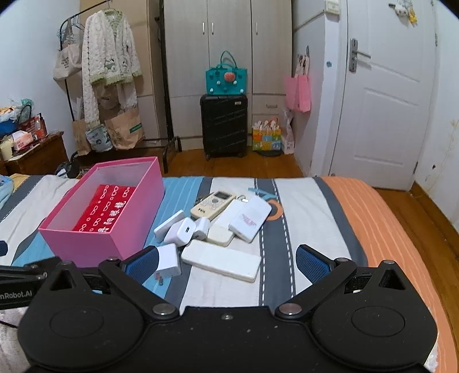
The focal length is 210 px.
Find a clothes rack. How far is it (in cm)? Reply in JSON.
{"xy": [70, 99], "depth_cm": 140.3}
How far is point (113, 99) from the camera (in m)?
1.570
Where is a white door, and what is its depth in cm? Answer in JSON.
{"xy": [384, 100], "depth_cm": 99.2}
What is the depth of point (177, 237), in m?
0.379
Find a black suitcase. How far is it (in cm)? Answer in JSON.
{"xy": [224, 126], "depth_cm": 159.0}
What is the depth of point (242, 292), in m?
0.323
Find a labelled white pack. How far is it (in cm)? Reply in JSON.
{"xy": [249, 218], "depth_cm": 44.2}
